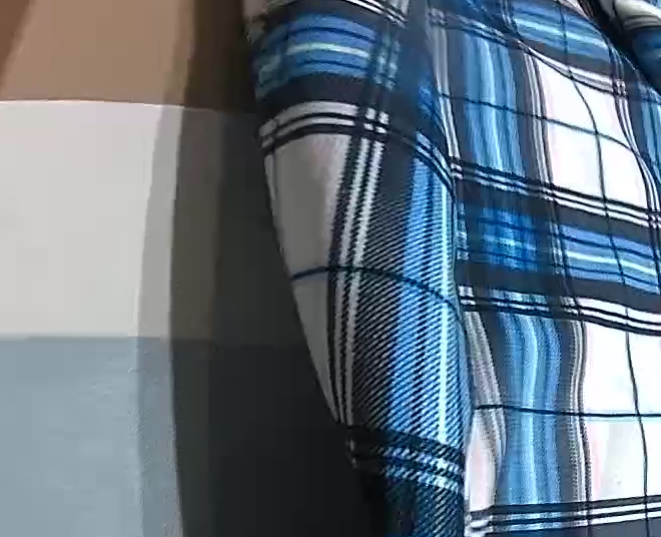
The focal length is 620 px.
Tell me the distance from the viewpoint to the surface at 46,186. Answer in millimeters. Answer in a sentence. The depth of the surface at 46,186 is 122 mm.
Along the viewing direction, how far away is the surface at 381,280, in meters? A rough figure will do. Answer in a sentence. The surface at 381,280 appears at a camera distance of 0.10 m.
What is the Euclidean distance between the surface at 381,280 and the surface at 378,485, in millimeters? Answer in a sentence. The Euclidean distance from the surface at 381,280 to the surface at 378,485 measures 32 mm.
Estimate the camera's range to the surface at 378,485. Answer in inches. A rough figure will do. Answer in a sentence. Looking through the camera, the surface at 378,485 is about 4 in away.
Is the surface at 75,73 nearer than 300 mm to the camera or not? Yes.
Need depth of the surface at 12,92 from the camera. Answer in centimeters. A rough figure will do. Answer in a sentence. The surface at 12,92 sits 13 cm from the camera.
